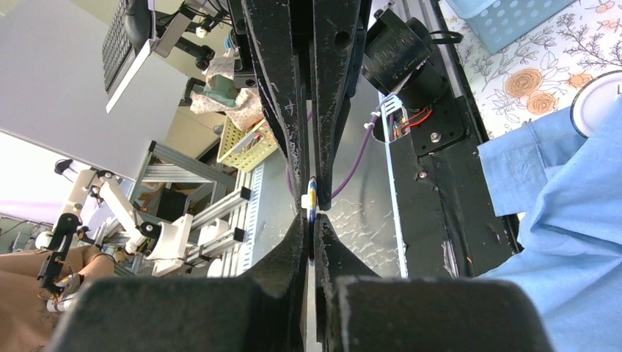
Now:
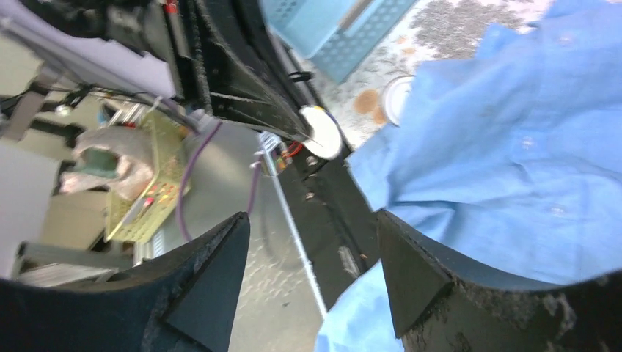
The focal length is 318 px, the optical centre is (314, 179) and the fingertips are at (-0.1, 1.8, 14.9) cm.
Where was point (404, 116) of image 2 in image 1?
[601, 126]
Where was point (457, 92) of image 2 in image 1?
out of view
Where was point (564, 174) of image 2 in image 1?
out of view
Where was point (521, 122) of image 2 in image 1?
out of view
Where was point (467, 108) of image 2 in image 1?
out of view
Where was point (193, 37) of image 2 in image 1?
out of view
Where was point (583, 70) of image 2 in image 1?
out of view
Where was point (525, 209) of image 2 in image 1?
out of view
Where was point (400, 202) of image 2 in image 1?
[549, 225]
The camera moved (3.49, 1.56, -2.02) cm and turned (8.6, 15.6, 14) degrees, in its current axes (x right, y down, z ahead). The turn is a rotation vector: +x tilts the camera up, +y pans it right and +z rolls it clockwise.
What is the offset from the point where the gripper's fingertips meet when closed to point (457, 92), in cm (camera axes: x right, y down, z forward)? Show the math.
Same point in image 1: out of view, so can't triangulate
Depth by eye: about 23.4 cm
Right of the camera = (x - centre x) * depth / focal length = (457 - 314) * 23.4 / 318 = 10.5 cm
Down from the camera = (y - centre y) * depth / focal length = (92 - 179) * 23.4 / 318 = -6.4 cm
Offset = (right, down, depth) - fingertips = (10.5, -6.4, 23.4) - (-0.1, 1.8, 14.9) = (10.6, -8.2, 8.5) cm
Would closing now pinch that exact spot? no
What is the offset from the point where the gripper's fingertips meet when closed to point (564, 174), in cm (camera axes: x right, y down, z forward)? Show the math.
Same point in image 1: out of view, so can't triangulate
Depth by eye: about 22.7 cm
Right of the camera: about 18.1 cm
Down from the camera: about -0.4 cm
Offset = (right, down, depth) - fingertips = (18.1, -0.4, 22.7) - (-0.1, 1.8, 14.9) = (18.2, -2.2, 7.8) cm
Would closing now pinch that exact spot? no
